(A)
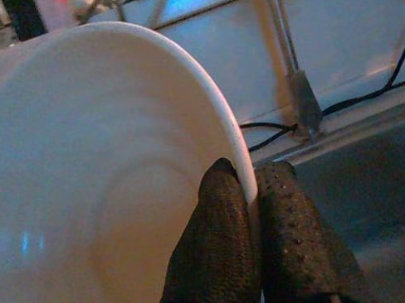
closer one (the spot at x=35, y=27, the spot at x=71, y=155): the spot at x=71, y=155
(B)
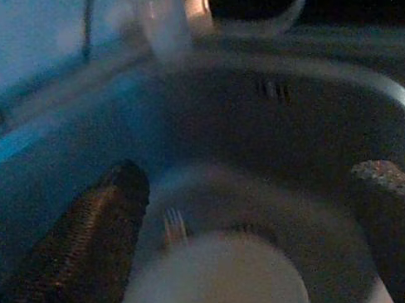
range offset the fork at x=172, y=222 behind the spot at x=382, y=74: 179 millimeters
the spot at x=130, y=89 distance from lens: 414 millimeters
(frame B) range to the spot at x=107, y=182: 85 millimeters
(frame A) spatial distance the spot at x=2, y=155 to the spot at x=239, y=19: 342 millimeters
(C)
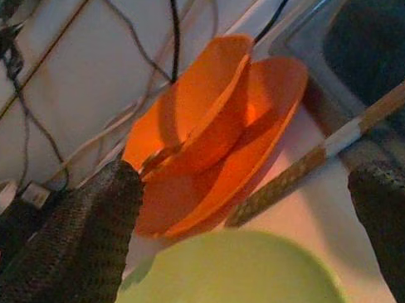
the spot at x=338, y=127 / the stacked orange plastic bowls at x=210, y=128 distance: 95 millimeters
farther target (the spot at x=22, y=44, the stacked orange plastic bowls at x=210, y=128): the spot at x=22, y=44
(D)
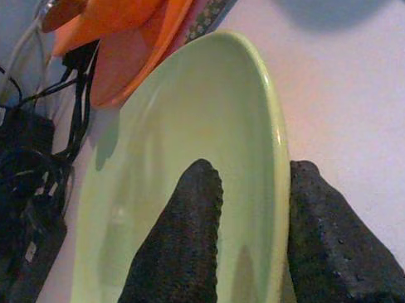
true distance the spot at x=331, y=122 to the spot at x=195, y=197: 60 millimeters
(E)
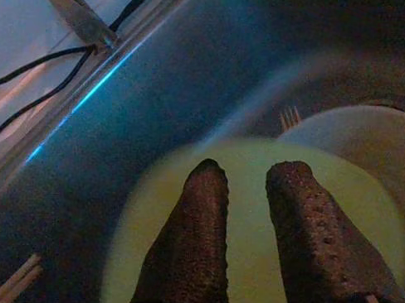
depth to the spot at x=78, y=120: 372 millimeters
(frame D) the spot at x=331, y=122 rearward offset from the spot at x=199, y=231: 42 millimeters
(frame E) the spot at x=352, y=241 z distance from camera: 64 millimeters
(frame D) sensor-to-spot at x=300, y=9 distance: 139 millimeters
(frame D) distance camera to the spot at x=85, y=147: 368 millimeters
